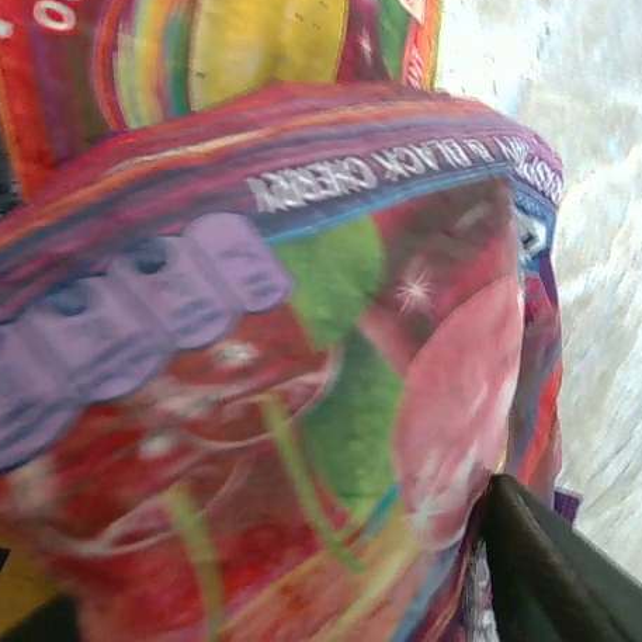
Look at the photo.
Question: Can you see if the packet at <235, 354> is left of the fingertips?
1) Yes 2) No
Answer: 1)

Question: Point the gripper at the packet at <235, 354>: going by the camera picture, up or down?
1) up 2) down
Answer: 1)

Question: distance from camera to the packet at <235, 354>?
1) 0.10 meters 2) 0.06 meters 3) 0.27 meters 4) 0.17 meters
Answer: 2)

